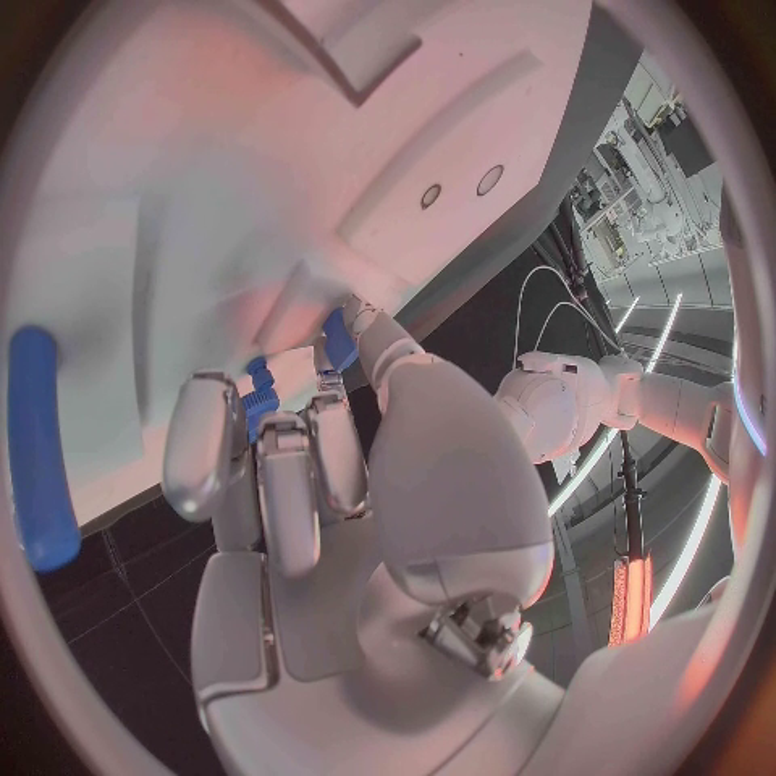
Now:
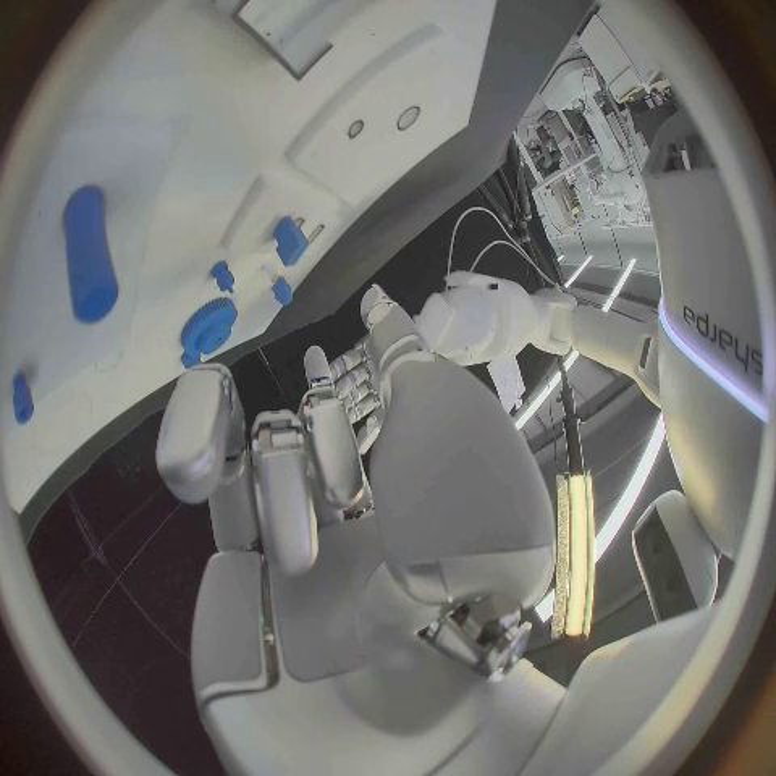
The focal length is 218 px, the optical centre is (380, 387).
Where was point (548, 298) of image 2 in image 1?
[615, 367]
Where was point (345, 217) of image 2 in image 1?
[404, 296]
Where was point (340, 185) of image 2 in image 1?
[403, 265]
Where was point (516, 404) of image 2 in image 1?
[570, 471]
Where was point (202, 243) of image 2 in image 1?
[230, 343]
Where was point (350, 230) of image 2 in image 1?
[407, 306]
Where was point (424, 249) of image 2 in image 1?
[477, 313]
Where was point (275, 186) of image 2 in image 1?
[323, 273]
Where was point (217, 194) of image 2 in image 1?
[242, 289]
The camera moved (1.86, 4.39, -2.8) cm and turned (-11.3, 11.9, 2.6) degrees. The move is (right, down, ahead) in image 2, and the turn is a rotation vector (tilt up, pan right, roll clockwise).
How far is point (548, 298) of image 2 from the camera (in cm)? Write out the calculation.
In image 1: (615, 367)
Lens distortion: too large to triangulate
Estimated depth ≈ 36.3 cm
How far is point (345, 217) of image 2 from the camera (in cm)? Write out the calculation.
In image 1: (404, 296)
Lens distortion: too large to triangulate
Estimated depth ≈ 22.5 cm
